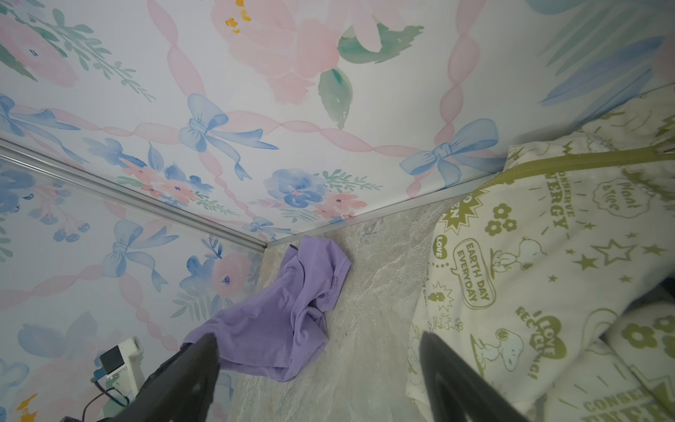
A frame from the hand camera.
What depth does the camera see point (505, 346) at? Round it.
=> I'd say 24 centimeters.
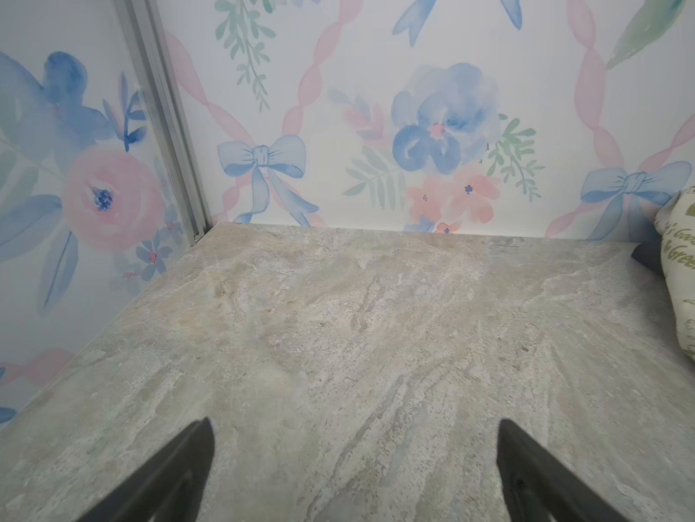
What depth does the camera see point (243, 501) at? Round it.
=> I'd say 18 centimeters.
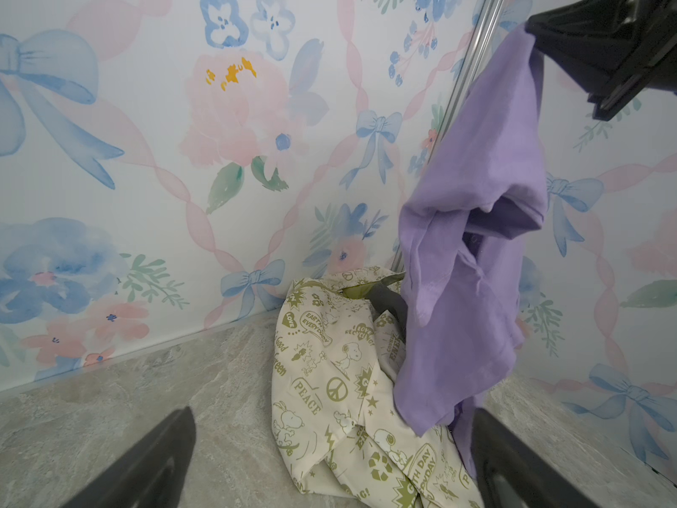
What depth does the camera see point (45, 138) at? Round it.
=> I'd say 30 centimeters.
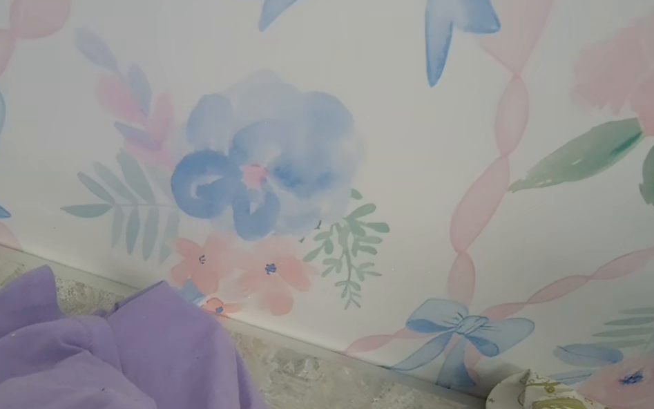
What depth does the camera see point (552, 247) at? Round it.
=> I'd say 51 centimeters.
